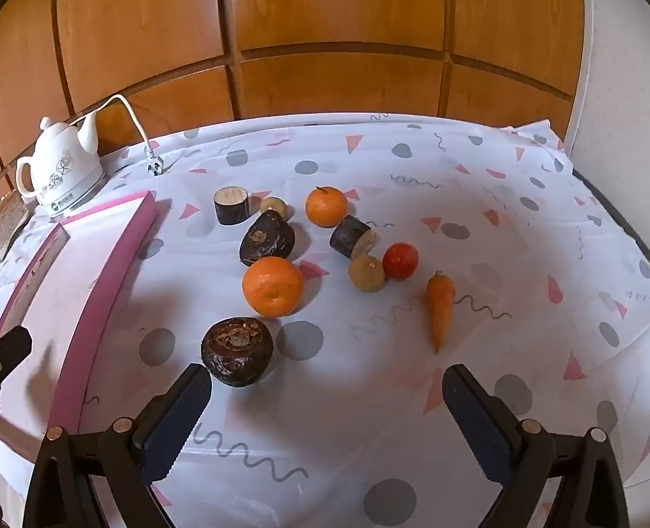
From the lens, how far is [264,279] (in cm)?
17.5

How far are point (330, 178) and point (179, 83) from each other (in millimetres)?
361

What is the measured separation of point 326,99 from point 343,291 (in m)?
0.403

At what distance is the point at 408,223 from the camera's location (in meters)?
0.272

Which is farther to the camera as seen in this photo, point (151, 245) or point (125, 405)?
point (151, 245)

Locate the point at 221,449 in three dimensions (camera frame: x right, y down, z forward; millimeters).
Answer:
(-58, 101, 123)

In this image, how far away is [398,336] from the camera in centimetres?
17.8

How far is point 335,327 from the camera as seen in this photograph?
185 millimetres

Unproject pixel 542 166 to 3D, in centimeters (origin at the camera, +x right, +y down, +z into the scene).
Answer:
(41.6, -19.5, 39.9)

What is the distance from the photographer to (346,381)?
0.511 ft

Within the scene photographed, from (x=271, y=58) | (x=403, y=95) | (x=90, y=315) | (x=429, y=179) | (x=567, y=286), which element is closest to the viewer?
(x=90, y=315)

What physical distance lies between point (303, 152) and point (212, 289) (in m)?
0.250

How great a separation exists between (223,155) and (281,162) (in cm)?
8.7

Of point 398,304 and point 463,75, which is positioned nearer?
point 398,304

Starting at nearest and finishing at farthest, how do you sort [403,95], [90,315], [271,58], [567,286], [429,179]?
[90,315] → [567,286] → [429,179] → [271,58] → [403,95]

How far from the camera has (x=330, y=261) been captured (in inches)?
9.16

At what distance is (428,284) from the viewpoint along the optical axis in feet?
0.656

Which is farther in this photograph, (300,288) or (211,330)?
(300,288)

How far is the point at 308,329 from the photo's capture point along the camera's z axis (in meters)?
0.184

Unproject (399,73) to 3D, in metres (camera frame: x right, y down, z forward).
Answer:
(0.134, -0.352, 0.417)

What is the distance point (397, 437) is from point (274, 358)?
0.089 metres

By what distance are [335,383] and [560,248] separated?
294 millimetres

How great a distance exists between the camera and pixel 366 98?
1.485ft
